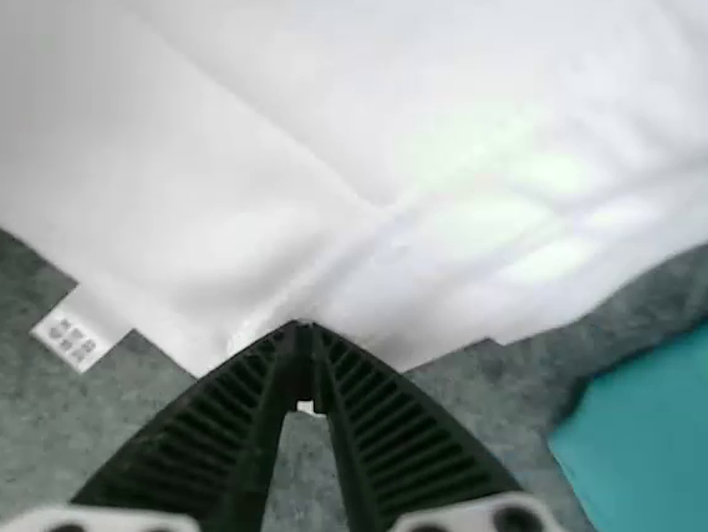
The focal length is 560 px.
**Depth reading at the small white sewn-in label seen at (70, 335) in centimeters?**
15.4 cm

**Measure the small white sewn-in label seen at (70, 335) to the spot at pixel (255, 141), straight line. [centimeters]**
7.8 cm

**Does the spot at pixel (475, 408) lie beyond 10 cm of the camera?**
Yep

**Say the depth of the spot at pixel (255, 141). [centimeters]**
12.6 cm

